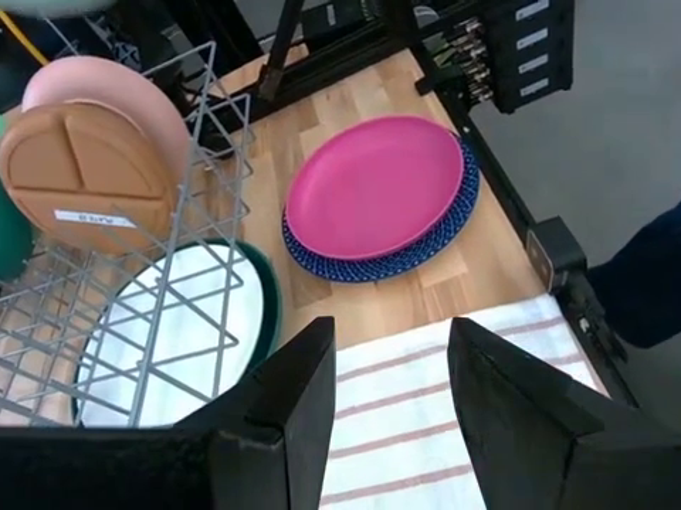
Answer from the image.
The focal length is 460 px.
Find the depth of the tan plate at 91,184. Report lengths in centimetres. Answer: Approximately 50.0 centimetres.
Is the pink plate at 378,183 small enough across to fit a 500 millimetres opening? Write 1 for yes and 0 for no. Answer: 1
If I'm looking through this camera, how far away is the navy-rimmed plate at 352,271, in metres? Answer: Approximately 0.448 metres.
